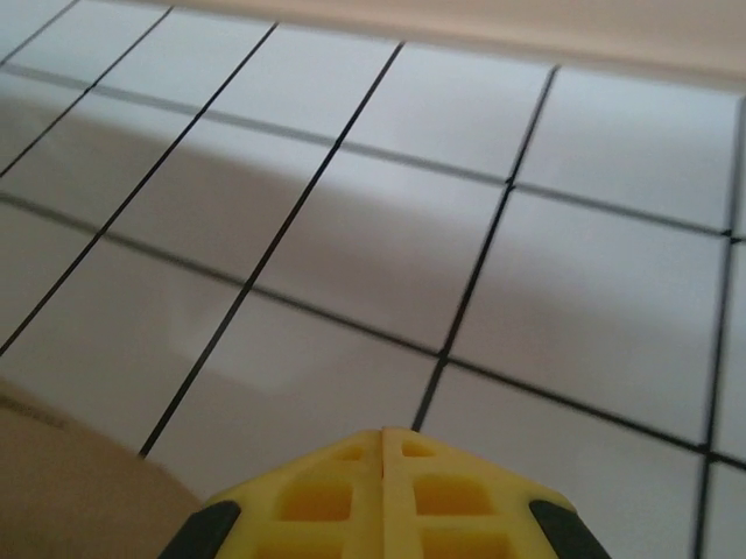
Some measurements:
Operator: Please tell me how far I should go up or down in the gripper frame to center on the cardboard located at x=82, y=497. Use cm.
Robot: Down: 8.3 centimetres
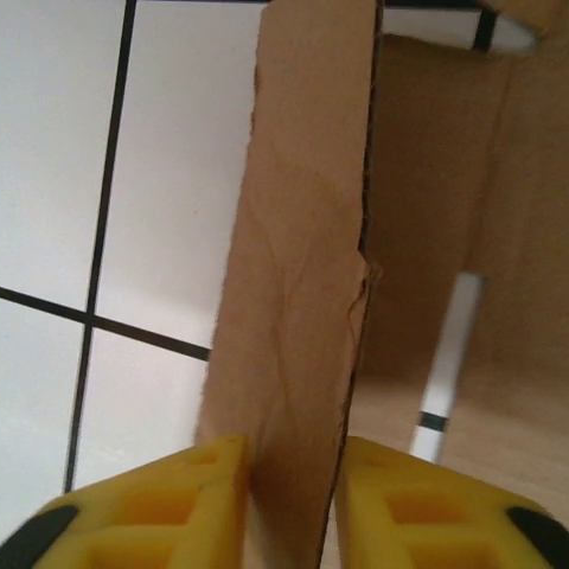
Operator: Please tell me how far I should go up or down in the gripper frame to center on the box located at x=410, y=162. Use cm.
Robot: Up: 4.9 centimetres
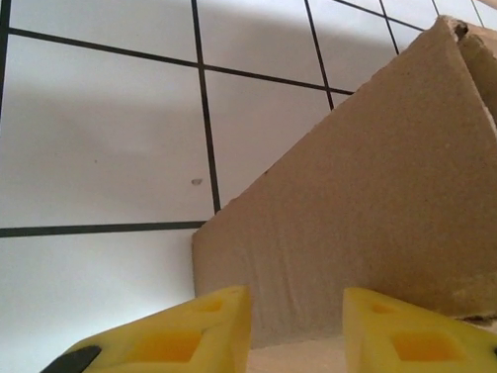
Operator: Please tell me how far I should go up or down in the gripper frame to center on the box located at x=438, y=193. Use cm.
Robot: Up: 3.2 centimetres
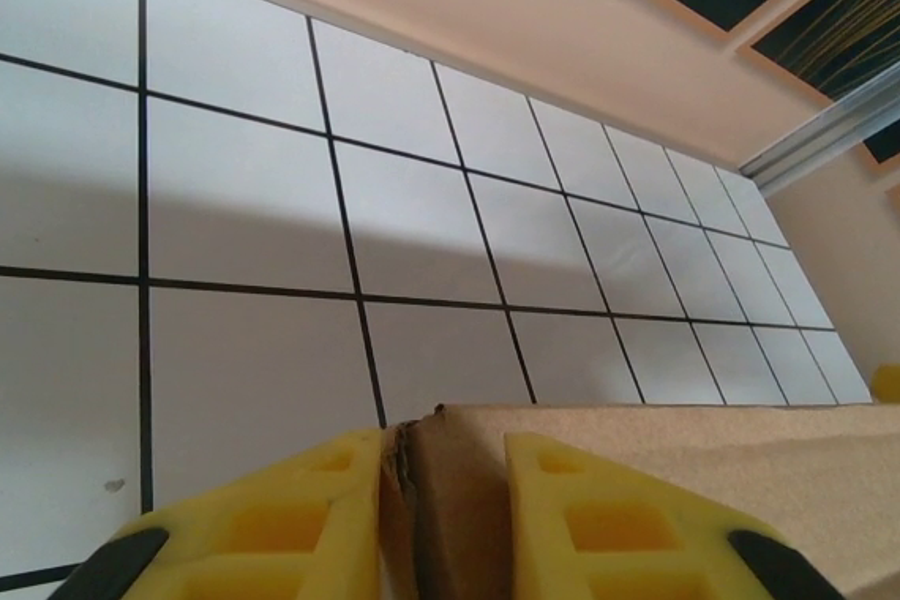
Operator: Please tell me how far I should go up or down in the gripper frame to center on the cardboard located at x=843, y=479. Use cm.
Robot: Down: 5.9 centimetres
